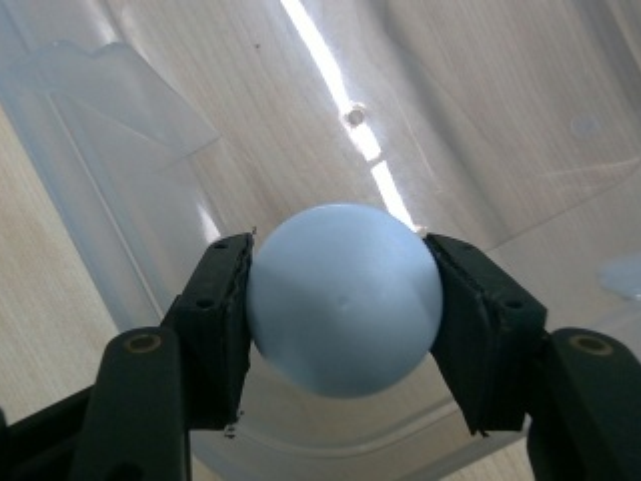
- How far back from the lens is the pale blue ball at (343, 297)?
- 7.6 cm
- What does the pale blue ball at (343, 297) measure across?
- 3.6 cm
